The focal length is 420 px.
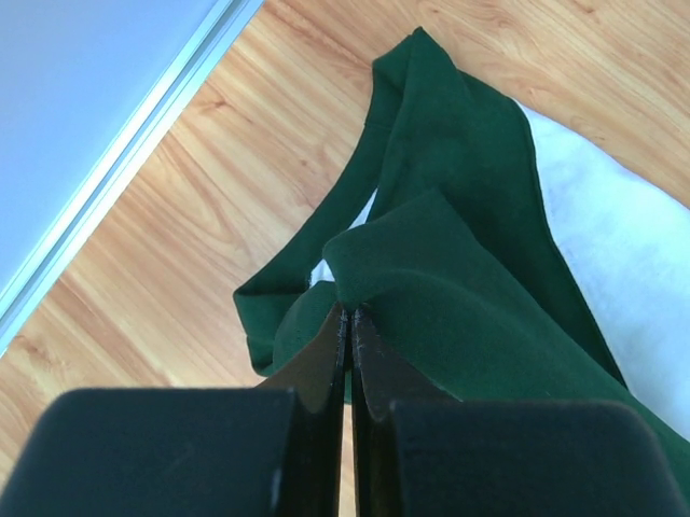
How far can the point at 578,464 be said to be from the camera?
0.030 metres

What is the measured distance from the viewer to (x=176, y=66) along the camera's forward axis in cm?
29.2

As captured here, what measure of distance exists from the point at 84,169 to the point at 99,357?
0.439 feet

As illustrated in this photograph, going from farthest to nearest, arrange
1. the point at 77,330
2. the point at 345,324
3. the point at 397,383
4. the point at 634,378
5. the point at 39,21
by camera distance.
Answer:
the point at 77,330 > the point at 634,378 > the point at 39,21 > the point at 345,324 > the point at 397,383

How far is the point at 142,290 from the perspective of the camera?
0.288 metres

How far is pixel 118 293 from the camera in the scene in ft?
0.955

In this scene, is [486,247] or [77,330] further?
[77,330]

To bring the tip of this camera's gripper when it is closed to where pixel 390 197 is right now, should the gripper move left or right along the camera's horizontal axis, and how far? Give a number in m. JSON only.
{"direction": "right", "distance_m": 0.024}

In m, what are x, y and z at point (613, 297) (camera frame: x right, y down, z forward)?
(0.149, 0.021, 0.237)

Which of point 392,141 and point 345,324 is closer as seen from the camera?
point 345,324

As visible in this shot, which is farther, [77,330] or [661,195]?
[77,330]

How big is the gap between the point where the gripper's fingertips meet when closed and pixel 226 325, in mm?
157

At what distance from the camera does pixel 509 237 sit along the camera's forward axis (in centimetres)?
23.9

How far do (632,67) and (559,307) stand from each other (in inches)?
5.57

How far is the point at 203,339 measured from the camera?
284 mm

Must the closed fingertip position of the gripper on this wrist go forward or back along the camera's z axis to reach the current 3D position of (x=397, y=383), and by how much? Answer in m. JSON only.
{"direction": "back", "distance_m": 0.067}

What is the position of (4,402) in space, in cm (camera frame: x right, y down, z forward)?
(-26.1, 10.6, 31.2)

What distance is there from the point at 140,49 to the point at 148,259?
0.138m

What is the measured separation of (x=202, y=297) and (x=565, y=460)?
0.910 feet

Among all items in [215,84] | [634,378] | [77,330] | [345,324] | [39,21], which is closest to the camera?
[345,324]

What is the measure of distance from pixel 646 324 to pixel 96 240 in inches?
13.92

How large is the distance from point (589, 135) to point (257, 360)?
24.1 cm

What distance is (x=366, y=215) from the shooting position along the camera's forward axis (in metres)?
0.258

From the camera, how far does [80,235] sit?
293 mm

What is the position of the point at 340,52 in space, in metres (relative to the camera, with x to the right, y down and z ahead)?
(-0.008, -0.128, 0.257)

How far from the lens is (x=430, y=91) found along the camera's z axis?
0.762 feet

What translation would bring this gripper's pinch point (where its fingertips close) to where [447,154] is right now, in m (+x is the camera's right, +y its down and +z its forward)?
(0.055, -0.081, 0.089)
